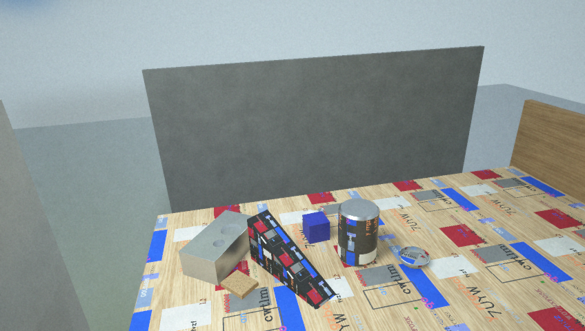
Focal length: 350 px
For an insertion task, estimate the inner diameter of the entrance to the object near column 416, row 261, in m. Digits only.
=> 0.052
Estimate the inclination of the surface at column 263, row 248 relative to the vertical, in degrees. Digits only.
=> 1
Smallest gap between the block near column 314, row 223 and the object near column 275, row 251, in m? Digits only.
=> 0.064
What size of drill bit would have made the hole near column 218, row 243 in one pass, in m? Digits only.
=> 0.022
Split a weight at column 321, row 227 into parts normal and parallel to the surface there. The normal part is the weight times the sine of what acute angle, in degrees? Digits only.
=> 1
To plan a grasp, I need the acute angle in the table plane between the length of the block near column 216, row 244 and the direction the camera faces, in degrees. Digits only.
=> 25
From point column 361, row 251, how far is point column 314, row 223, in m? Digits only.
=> 0.118
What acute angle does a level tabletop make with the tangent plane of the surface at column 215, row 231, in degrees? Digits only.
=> 0
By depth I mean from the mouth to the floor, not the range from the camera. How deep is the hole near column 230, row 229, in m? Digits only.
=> 0.007
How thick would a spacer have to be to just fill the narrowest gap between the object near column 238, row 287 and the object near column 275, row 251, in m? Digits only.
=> 0.034
